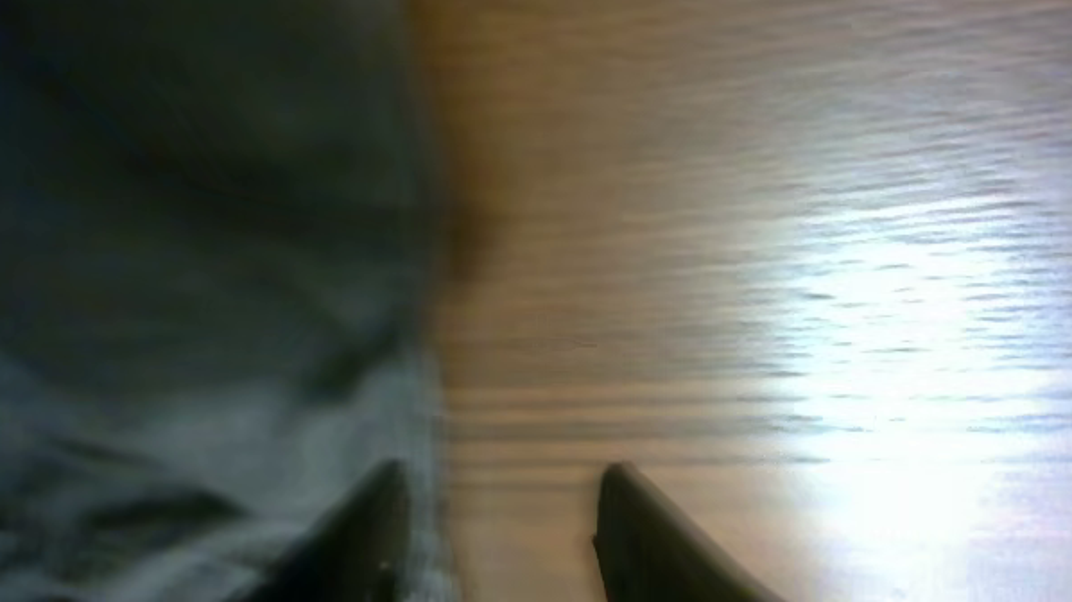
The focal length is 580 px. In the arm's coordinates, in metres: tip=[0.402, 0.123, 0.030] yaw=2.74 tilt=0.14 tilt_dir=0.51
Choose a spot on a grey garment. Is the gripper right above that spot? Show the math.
Grey garment: at (187, 197)
Where the gripper would land: (518, 342)
Offset right in the image ≈ -0.066 m
Offset up in the image ≈ 0.033 m
Image right, in the arm's axes = (cos(yaw), sin(yaw)) = (cos(2.74), sin(2.74)) = (-0.920, 0.391)
Image up, in the arm's axes = (-sin(yaw), cos(yaw)) = (-0.391, -0.920)
Move = offset right × image right + offset up × image up = -0.066 × (-0.920, 0.391) + 0.033 × (-0.391, -0.920) = (0.048, -0.056) m
Goal = tip + move = (0.402, 0.123) + (0.048, -0.056) = (0.450, 0.067) m
Distance to move = √(0.048² + (-0.056)²) = 0.074 m
Lined up (within 0.02 m)? 0.074 ≥ 0.02, so no
